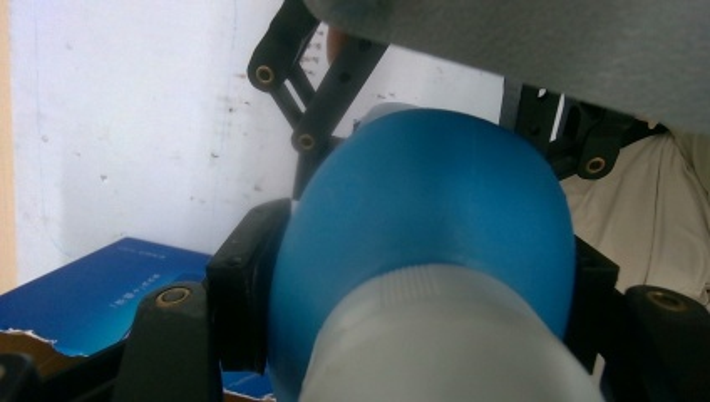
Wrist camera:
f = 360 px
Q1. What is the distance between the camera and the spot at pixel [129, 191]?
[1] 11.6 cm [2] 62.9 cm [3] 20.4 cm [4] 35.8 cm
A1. 4

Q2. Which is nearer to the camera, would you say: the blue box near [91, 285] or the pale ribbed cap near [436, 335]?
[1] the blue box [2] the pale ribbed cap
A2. 2

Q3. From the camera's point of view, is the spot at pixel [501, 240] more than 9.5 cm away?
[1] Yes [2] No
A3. 2

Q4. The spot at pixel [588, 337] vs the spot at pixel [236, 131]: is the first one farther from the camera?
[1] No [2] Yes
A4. 1

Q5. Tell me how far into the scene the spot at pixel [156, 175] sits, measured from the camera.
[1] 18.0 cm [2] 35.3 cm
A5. 2

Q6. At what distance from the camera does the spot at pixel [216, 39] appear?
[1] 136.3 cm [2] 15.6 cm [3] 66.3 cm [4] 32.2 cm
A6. 4

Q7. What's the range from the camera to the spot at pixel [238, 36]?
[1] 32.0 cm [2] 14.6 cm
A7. 1

